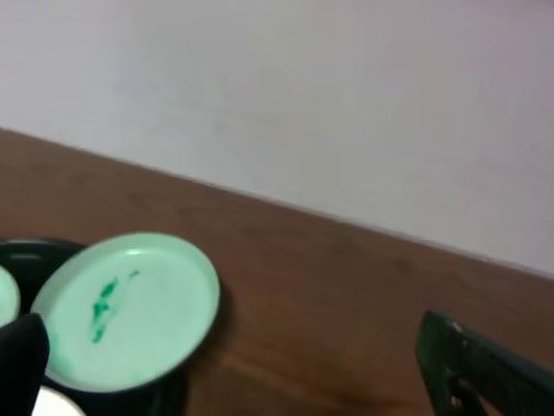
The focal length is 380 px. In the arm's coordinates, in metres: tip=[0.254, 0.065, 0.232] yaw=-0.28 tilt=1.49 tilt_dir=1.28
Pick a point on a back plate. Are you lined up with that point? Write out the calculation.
Back plate: at (130, 306)
Spot straight below the gripper: below the picture
Error right in the picture: about -0.079 m
Error up in the picture: about 0.221 m
Picture right, in the arm's axes = (cos(yaw), sin(yaw)) = (cos(-0.28), sin(-0.28)) = (0.961, -0.276)
Picture up, in the arm's axes = (-sin(yaw), cos(yaw)) = (0.276, 0.961)
Move = error right * picture right + error up * picture up = -0.079 * (0.961, -0.276) + 0.221 * (0.276, 0.961) = (-0.015, 0.234) m
Target = tip + move = (0.254, 0.065) + (-0.015, 0.234) = (0.239, 0.299) m
Distance to move = sqrt((-0.015)^2 + 0.234^2) = 0.234 m
Lined up (within 0.02 m)? 0.234 >= 0.02, so no
